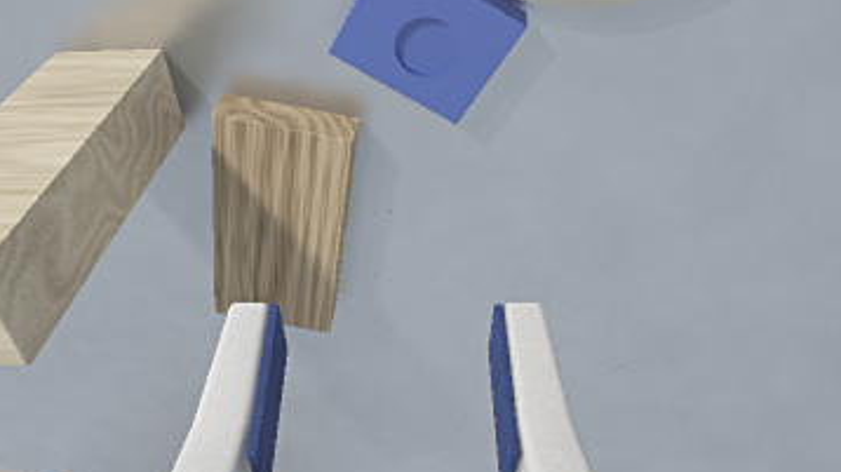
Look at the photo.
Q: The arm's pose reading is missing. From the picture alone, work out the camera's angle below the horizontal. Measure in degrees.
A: 50
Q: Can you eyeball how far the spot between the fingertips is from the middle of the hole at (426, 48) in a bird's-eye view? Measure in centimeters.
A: 5.0
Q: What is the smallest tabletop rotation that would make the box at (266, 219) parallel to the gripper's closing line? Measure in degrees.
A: 81
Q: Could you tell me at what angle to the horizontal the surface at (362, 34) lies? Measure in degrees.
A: 0
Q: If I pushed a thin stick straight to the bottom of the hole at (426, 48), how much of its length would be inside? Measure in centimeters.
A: 0.4
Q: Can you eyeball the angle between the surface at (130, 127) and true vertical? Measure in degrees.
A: 0
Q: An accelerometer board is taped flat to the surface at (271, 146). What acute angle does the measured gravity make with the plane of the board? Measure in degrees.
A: 90
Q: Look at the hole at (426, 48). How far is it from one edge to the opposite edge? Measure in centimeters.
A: 2.8
